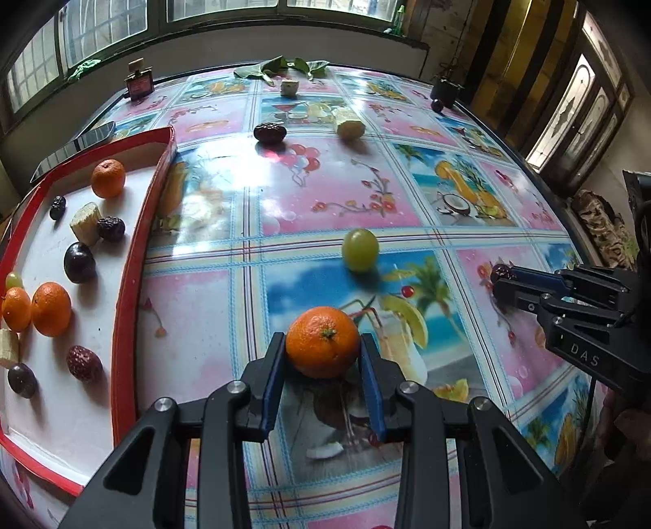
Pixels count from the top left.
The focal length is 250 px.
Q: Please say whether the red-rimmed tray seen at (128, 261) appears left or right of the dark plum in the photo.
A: Left
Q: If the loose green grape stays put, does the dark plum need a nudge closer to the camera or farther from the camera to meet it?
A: Closer
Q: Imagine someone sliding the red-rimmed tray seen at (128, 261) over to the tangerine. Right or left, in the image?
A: Right
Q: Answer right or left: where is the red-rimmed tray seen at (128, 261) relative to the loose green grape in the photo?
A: Left
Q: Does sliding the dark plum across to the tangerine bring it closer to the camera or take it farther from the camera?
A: Closer
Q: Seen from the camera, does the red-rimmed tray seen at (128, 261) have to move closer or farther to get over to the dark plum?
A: Farther
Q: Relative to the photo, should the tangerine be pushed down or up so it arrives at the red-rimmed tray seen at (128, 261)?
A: Up
